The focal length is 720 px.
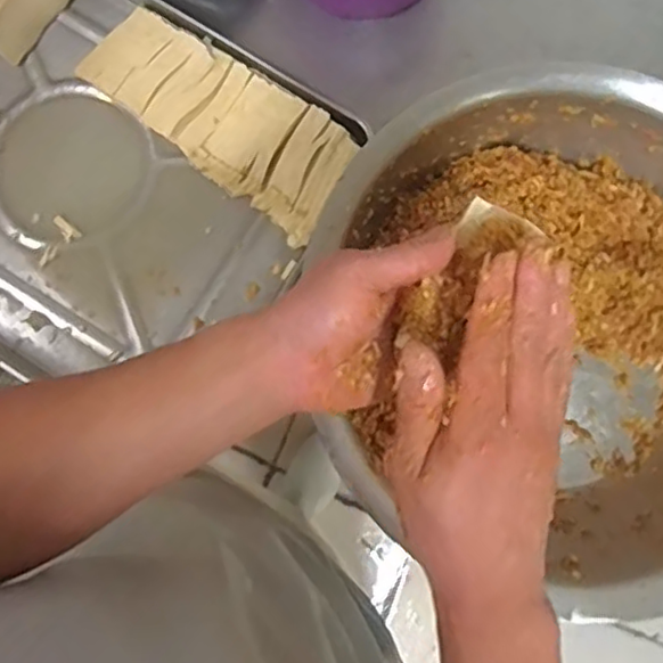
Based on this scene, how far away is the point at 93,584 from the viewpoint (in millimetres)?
437

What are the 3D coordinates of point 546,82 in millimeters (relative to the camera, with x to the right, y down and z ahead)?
(207, -239, 653)

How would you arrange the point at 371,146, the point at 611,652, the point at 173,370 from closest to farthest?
1. the point at 173,370
2. the point at 371,146
3. the point at 611,652

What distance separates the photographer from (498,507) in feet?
1.279

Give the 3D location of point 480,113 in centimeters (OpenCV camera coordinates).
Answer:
(14.6, -21.4, 67.1)

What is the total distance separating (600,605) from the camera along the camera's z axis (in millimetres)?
633

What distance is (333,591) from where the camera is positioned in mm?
629

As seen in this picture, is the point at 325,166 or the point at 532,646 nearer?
the point at 532,646

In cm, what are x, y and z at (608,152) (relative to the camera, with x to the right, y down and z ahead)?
(29.5, -19.2, 73.5)

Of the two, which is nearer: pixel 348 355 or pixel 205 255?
pixel 348 355

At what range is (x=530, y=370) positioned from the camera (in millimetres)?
397

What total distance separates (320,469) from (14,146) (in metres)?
0.896

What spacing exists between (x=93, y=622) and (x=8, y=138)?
23.41 inches

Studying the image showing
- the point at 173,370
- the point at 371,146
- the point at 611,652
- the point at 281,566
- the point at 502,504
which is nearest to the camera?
the point at 502,504

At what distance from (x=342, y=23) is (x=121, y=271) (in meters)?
0.387

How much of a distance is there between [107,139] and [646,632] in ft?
4.500

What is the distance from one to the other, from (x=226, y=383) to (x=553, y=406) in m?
0.186

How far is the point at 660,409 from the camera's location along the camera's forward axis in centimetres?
77.4

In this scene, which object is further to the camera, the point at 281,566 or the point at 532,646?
the point at 281,566

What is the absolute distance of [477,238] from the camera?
0.444m

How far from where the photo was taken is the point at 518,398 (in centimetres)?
39.5

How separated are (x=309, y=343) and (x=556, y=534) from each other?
0.399 metres

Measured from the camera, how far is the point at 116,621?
1.327ft
